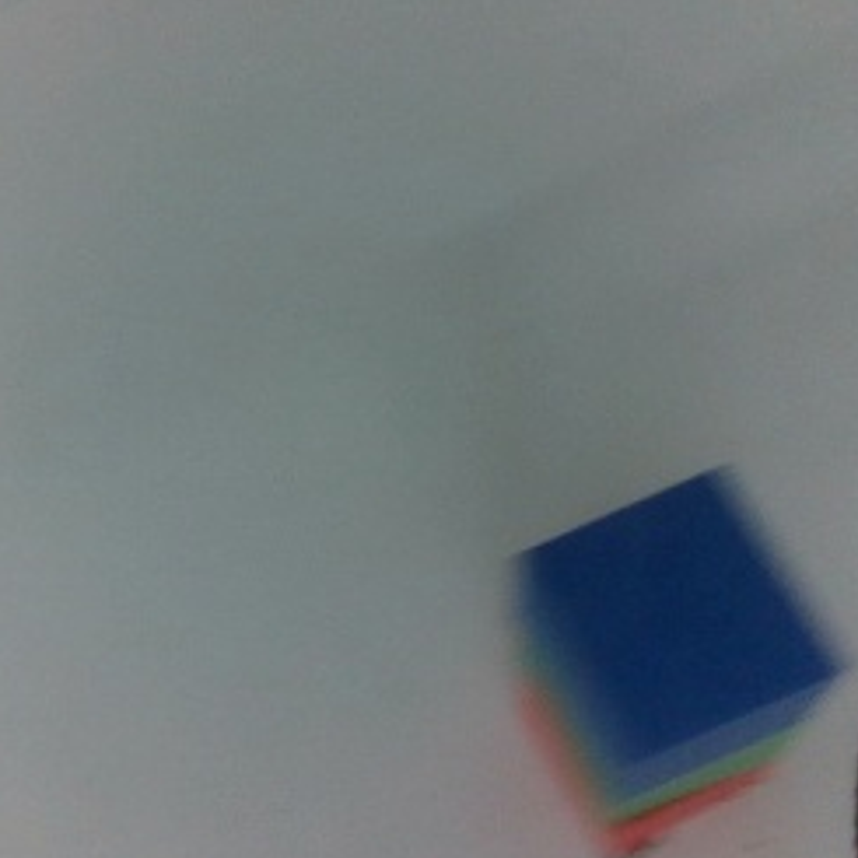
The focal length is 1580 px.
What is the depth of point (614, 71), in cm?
55.9
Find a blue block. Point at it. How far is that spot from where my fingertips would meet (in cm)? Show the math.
Where the fingertips would meet: pixel (376, 813), depth ≈ 11.9 cm
Blue block: pixel (681, 646), depth ≈ 32.2 cm
Forward = object depth − fingertip depth = 32.2 − 11.9 = 20.3 cm
Right of the fingertips ≈ 6.9 cm
Down from the fingertips ≈ 1.9 cm
Total distance = √(forward² + right² + down²) = √(20.3² + 6.9² + 1.9²) = 21.5 cm
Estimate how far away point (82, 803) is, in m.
0.476
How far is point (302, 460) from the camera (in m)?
0.511
